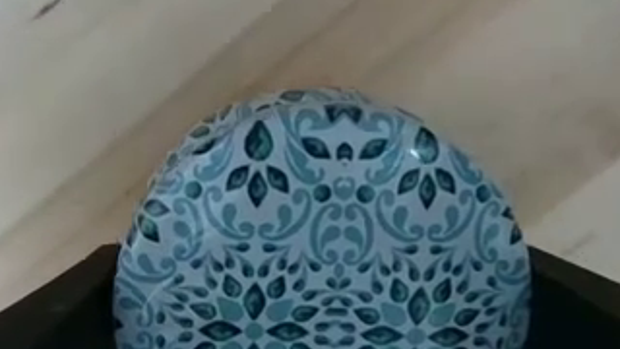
Question: Camera-to-spot at pixel (x=26, y=179) range?
Answer: 11.8 cm

Question: What's the depth to the spot at pixel (x=61, y=204)?
Answer: 12.0 cm

Question: Find the depth of the spot at pixel (x=111, y=76).
Answer: 11.7 cm

Question: How far is the spot at pixel (x=248, y=322) from me, looking through this camera?
Answer: 8.8 cm

Question: What's the range from the camera to the spot at pixel (x=171, y=189)?
Answer: 8.3 cm

Question: Any idea how far the spot at pixel (x=111, y=76) is from the spot at pixel (x=171, y=189)?
Answer: 4.4 cm

